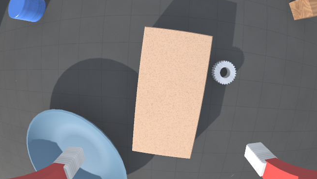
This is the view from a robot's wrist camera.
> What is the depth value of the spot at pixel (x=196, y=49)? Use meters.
Approximately 0.173 m.
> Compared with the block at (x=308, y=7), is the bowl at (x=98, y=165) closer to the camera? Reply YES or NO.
NO.
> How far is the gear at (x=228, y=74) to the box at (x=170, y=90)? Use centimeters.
Approximately 7.7 cm.
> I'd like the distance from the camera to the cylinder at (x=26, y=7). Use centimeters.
Approximately 16.9 cm.
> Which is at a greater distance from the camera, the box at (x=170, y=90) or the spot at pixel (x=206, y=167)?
The spot at pixel (x=206, y=167).
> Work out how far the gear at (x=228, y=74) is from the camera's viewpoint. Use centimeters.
Approximately 19.7 cm.
